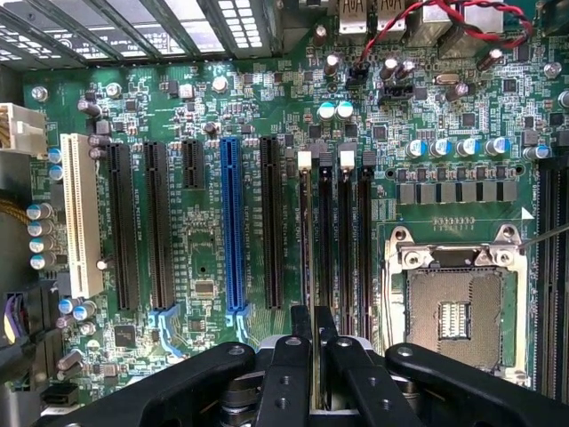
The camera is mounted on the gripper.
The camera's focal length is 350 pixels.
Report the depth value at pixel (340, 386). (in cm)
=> The camera is 9.4 cm from pixel (340, 386).
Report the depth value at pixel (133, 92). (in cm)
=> The camera is 18.9 cm from pixel (133, 92).
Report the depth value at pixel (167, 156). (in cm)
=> The camera is 19.0 cm from pixel (167, 156).
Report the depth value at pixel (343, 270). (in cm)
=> The camera is 18.6 cm from pixel (343, 270).
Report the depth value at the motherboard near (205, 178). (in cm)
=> The camera is 19.0 cm from the motherboard near (205, 178).
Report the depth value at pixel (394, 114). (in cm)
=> The camera is 18.2 cm from pixel (394, 114).
